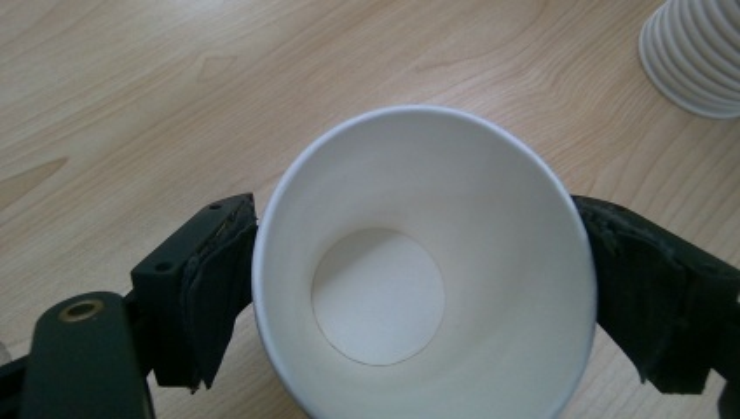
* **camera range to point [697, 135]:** 19.3 cm.
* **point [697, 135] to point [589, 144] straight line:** 6.2 cm.
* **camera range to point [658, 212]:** 17.8 cm.
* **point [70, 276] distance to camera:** 14.3 cm.
